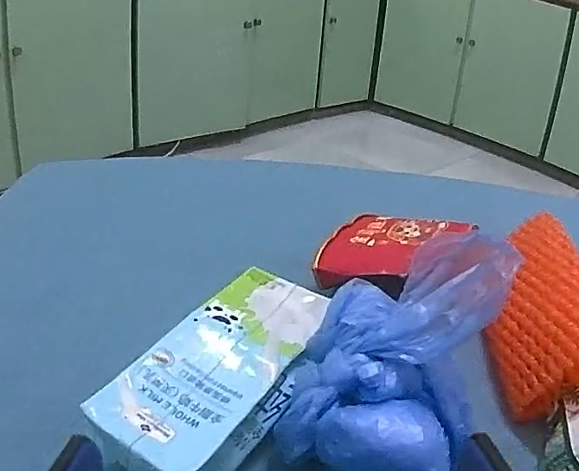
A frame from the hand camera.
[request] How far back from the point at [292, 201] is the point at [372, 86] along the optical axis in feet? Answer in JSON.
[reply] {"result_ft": 7.3}
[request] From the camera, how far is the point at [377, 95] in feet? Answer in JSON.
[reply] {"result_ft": 8.7}
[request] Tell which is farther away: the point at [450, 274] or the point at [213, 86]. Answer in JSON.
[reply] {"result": "point at [213, 86]"}
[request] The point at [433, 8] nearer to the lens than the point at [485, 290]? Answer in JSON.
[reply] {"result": false}
